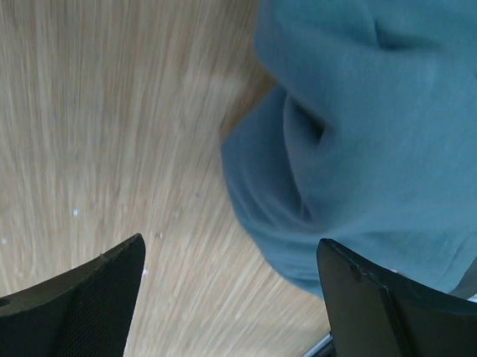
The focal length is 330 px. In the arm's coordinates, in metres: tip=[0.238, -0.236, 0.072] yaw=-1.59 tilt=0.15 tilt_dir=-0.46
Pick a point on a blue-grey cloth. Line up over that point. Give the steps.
Blue-grey cloth: at (373, 151)
Where the gripper would land: (228, 176)
Error right in the image: about 0.054 m
Error up in the image: about 0.043 m
Image right, in the arm's axes = (cos(yaw), sin(yaw)) = (cos(-1.59), sin(-1.59)) = (-0.019, -1.000)
Image up, in the arm's axes = (-sin(yaw), cos(yaw)) = (1.000, -0.019)
Move = error right * image right + error up * image up = 0.054 * (-0.019, -1.000) + 0.043 * (1.000, -0.019) = (0.042, -0.055) m
Target = tip + move = (0.238, -0.236) + (0.042, -0.055) = (0.280, -0.291) m
Length of the move = sqrt(0.042^2 + (-0.055)^2) = 0.069 m
Lined up already (within 0.02 m)? 0.069 >= 0.02, so no
